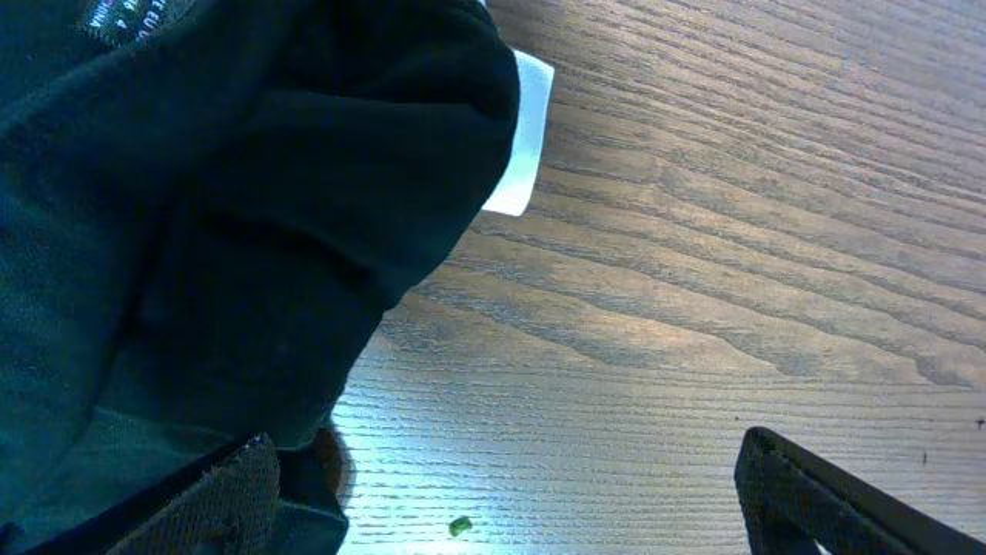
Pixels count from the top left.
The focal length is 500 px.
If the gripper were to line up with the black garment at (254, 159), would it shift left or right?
Left!
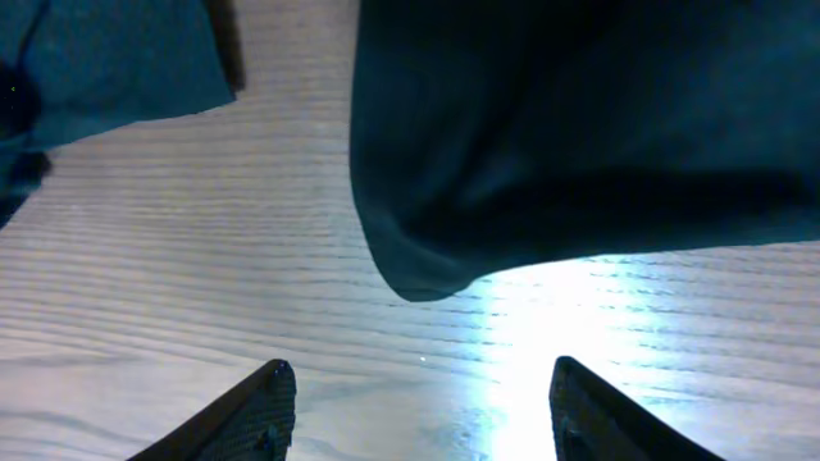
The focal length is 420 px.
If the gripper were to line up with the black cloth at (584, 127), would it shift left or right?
Right!
